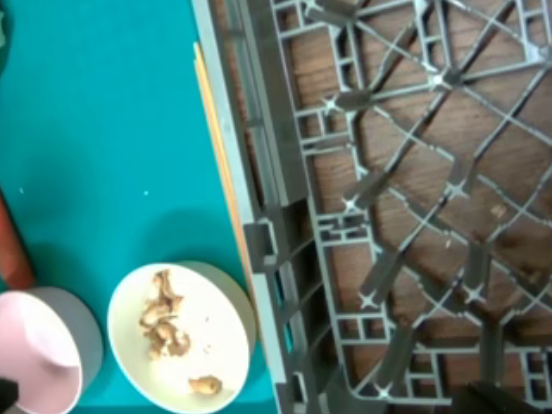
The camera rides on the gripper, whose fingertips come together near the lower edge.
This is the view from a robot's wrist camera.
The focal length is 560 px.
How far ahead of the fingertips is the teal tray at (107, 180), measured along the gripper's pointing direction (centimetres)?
It's 37.2 cm.

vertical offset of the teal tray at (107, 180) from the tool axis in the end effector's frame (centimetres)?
It's 10.9 cm down.

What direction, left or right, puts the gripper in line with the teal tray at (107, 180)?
Looks like left.

